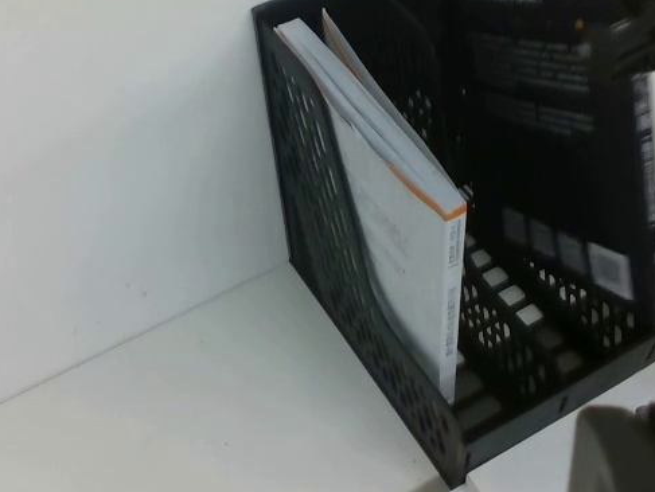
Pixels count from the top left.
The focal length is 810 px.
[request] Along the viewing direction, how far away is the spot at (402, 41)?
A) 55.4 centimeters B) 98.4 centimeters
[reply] A
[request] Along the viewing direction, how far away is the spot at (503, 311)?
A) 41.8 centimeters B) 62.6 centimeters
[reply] B
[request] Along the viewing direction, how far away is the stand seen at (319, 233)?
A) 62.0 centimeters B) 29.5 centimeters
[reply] A
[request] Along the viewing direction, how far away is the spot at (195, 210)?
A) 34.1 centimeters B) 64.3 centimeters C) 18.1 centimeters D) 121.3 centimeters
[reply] B
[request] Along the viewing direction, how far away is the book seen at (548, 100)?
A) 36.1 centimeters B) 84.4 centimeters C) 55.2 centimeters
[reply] C
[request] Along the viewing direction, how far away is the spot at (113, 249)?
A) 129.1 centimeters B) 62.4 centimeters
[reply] B
